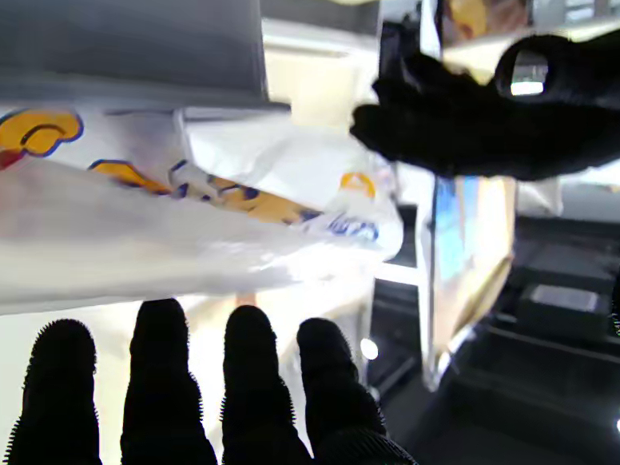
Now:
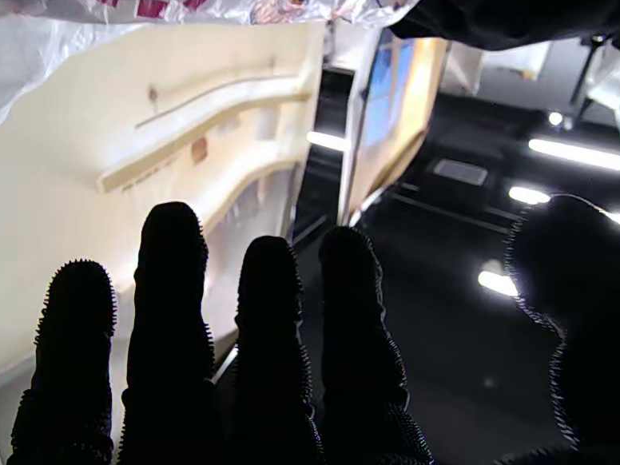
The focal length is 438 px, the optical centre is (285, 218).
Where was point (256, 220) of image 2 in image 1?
hidden
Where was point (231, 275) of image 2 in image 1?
hidden
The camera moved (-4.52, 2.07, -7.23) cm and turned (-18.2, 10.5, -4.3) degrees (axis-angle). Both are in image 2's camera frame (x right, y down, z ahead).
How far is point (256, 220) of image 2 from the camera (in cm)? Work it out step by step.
Same point in image 1: hidden, so can't triangulate
Depth by eye ≈ 99.3 cm
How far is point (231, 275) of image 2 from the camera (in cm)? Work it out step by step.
Same point in image 1: hidden, so can't triangulate
Depth by eye ≈ 94.8 cm
